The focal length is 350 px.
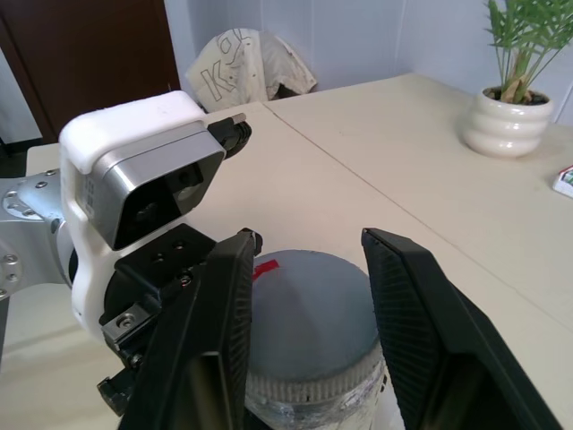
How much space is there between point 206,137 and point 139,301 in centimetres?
6.6

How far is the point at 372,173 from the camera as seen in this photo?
46.6 centimetres

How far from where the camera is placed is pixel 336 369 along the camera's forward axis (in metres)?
0.084

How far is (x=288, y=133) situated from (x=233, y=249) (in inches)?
20.02

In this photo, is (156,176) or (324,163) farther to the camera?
(324,163)

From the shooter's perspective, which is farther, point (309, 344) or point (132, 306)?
point (132, 306)

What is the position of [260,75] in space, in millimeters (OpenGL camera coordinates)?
(-74, 484, -1250)

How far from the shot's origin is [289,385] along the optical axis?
0.087 metres

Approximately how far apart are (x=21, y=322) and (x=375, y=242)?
0.321 m

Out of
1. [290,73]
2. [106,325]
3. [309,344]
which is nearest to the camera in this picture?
[309,344]

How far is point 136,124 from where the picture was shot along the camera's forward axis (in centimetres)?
10.3

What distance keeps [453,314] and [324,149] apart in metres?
0.477

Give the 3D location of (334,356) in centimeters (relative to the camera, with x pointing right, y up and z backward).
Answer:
(1.3, -3.5, -8.6)

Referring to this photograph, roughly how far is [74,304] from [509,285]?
1.080 feet

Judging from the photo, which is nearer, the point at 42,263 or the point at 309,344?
the point at 309,344

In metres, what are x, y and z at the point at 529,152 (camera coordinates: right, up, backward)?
(0.338, 0.081, -0.478)

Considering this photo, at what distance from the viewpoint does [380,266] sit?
85 millimetres

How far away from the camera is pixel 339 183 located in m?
0.448

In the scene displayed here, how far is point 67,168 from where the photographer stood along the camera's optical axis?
107mm

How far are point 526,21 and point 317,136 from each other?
11.68 inches

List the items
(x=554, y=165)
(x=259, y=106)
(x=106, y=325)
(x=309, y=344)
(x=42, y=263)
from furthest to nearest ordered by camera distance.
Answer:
(x=259, y=106)
(x=554, y=165)
(x=42, y=263)
(x=106, y=325)
(x=309, y=344)

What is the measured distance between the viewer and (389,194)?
424 millimetres

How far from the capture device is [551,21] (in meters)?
0.413
